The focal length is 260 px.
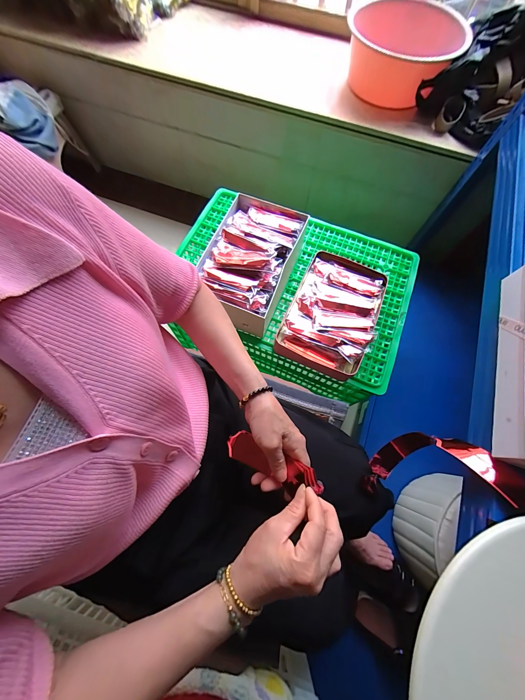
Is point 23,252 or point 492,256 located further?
point 492,256

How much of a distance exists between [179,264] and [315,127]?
0.89 meters

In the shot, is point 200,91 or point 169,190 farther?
point 169,190

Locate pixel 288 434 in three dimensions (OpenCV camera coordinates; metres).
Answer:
(0.032, 0.104, 0.321)

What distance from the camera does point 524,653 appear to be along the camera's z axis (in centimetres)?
28.1

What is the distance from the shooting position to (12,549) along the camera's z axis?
0.562ft

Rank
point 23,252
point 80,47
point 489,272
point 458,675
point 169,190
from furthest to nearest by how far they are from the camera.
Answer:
point 169,190, point 80,47, point 489,272, point 458,675, point 23,252

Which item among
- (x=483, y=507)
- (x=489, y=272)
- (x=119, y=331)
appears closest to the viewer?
(x=119, y=331)

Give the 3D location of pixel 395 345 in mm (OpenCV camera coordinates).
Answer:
(344, -11, 678)

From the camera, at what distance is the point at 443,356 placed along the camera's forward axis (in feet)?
3.05

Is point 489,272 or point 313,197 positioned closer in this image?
point 489,272

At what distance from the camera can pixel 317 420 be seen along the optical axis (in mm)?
508

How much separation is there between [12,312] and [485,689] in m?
0.55

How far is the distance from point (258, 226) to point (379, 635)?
107.0 centimetres

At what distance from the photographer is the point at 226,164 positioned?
119.2 cm

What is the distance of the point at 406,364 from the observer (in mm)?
983

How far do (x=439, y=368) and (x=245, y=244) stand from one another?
0.76 m

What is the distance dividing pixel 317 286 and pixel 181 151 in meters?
1.07

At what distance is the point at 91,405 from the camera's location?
20.3cm

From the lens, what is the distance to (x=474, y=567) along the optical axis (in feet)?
1.01

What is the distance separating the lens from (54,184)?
0.621 feet

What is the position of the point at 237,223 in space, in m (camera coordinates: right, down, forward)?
(-0.063, -0.317, 0.659)

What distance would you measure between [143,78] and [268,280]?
1.10 meters
